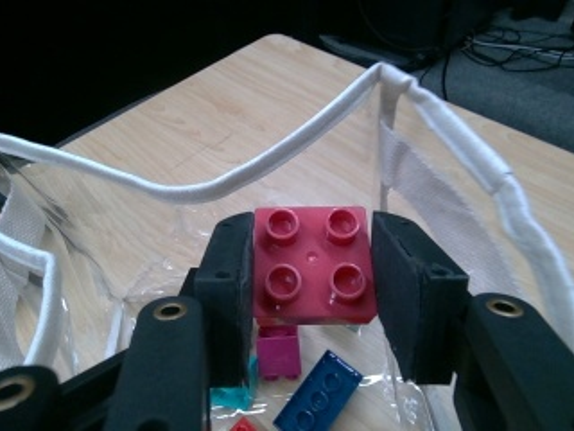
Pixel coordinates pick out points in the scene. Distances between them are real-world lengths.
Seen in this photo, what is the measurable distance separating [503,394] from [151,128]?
516 millimetres

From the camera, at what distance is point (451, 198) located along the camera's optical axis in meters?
0.19

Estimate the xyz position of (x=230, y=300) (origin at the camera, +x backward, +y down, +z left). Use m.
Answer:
(-0.072, 0.016, 0.011)

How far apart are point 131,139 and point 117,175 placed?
0.37m

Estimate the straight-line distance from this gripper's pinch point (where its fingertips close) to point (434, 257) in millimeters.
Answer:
41

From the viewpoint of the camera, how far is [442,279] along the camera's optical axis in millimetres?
71

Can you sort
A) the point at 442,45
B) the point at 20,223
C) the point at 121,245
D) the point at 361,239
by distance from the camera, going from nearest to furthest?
the point at 361,239 < the point at 20,223 < the point at 121,245 < the point at 442,45

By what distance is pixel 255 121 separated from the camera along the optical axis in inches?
19.63

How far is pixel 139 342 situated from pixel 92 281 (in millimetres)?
348

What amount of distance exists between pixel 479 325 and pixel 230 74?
56.8 cm

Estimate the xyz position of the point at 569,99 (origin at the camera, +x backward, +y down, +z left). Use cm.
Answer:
(-146.6, -43.3, -105.5)

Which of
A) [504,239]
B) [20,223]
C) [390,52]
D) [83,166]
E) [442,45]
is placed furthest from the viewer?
[390,52]

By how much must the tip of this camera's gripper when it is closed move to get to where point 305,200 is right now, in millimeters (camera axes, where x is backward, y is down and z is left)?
(-295, -22, -13)

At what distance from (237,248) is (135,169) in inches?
16.37

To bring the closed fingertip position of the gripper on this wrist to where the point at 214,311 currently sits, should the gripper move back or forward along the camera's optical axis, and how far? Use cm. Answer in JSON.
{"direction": "back", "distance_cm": 4.0}

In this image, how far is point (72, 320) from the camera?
0.34 metres

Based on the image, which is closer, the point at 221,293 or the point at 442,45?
the point at 221,293

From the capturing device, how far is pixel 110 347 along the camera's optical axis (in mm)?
316

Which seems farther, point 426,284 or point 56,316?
point 56,316

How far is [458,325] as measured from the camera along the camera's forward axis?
0.07 m

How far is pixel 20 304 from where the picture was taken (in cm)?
35.5

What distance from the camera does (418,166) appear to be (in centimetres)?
19.3

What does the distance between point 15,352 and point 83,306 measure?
7.02 inches

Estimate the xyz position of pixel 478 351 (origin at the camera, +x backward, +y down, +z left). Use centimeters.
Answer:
(-6.4, 2.2, -3.1)

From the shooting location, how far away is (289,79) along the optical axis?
0.55 meters

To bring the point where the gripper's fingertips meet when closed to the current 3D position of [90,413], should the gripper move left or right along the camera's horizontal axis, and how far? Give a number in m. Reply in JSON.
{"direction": "left", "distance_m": 0.037}

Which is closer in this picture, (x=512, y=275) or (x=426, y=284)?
(x=426, y=284)
